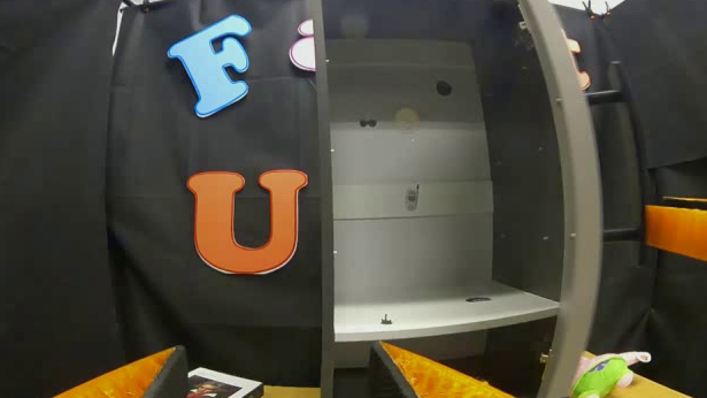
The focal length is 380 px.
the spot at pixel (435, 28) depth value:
637 millimetres.
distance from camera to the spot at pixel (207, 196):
844 millimetres.
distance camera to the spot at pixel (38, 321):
553 millimetres.
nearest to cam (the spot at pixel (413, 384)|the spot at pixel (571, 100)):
The spot at pixel (413, 384).
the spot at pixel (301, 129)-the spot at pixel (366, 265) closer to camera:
The spot at pixel (366, 265).
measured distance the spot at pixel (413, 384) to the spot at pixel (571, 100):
463 millimetres.
